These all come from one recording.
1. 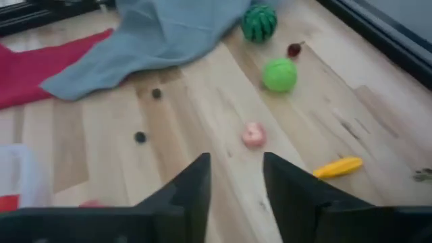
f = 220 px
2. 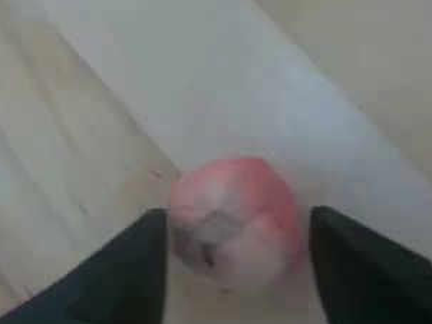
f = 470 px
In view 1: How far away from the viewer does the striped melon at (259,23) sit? The distance from the camera to the striped melon at (259,23) is 350 mm.
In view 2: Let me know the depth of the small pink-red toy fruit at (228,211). The distance between the lens and the small pink-red toy fruit at (228,211) is 93 mm.
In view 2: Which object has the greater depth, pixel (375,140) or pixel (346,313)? Between pixel (375,140) and pixel (346,313), the greater distance from the camera belongs to pixel (375,140).
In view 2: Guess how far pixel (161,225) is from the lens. Seen from the camera, pixel (161,225) lies at a depth of 96 mm.
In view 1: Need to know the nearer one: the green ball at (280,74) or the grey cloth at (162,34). Of the green ball at (280,74) and the grey cloth at (162,34), the lower depth value goes to the green ball.
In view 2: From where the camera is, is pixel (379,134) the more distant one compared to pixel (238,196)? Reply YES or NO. YES
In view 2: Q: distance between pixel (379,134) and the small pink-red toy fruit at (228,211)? In the real scene, pixel (379,134) and the small pink-red toy fruit at (228,211) are separated by 48 mm, point to point.
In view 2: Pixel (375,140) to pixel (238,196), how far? As the crow flies, pixel (375,140) to pixel (238,196) is 44 mm.
